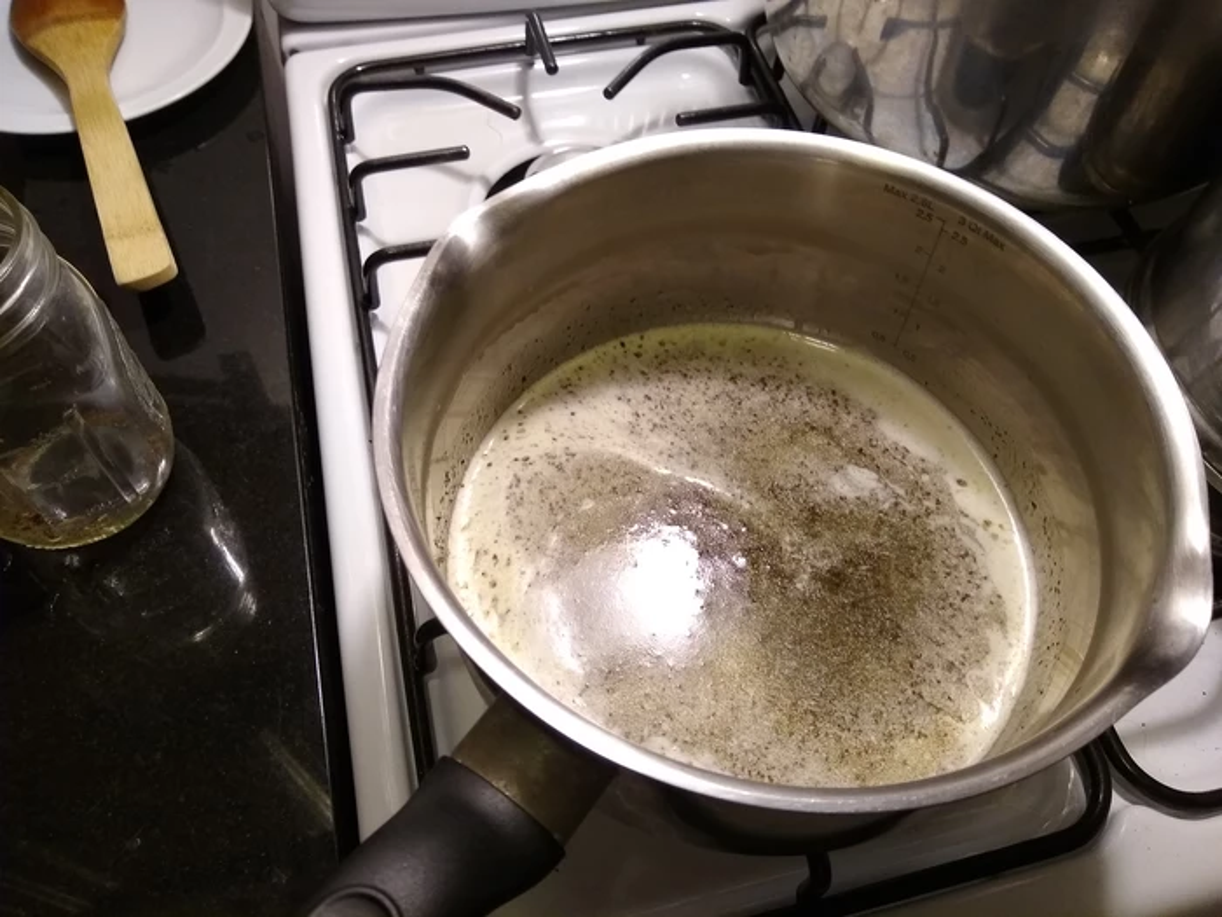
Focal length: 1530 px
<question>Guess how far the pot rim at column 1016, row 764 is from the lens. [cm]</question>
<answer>The depth is 36.2 centimetres.</answer>
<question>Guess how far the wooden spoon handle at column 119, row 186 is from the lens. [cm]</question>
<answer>The depth is 50.1 centimetres.</answer>
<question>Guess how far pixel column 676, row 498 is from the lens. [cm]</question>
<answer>The depth is 52.8 centimetres.</answer>
